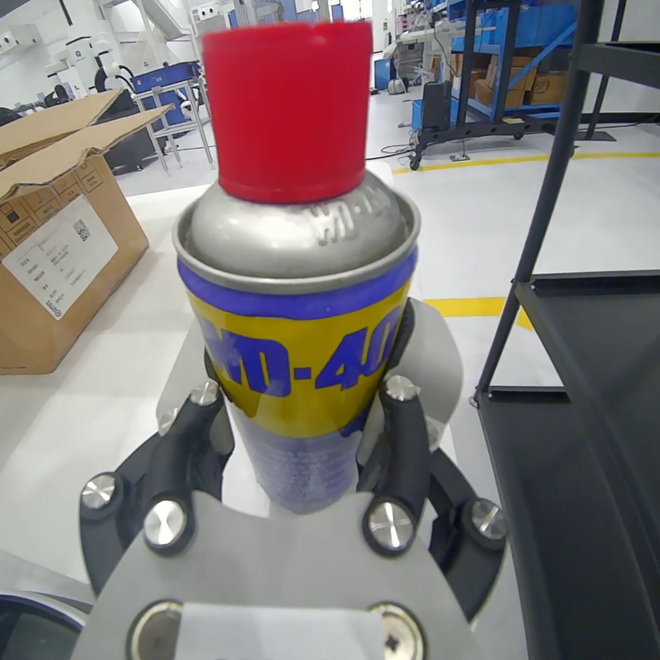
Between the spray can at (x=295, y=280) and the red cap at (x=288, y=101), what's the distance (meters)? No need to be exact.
0.03 m
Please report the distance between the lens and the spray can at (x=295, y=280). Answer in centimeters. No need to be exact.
6 cm
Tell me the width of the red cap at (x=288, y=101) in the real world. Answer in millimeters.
31 mm
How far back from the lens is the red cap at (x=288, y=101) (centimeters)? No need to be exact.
5 cm
